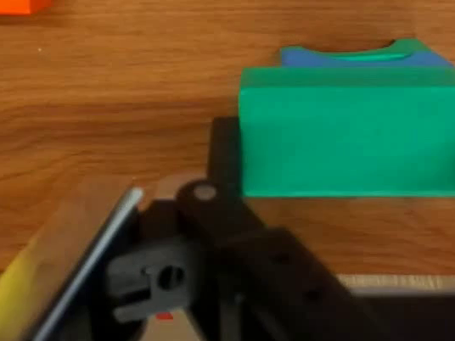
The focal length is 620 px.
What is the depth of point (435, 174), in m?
0.161
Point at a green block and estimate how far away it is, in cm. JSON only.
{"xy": [360, 136], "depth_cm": 16.0}
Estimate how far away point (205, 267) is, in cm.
11.5
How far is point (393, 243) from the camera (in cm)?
30.3
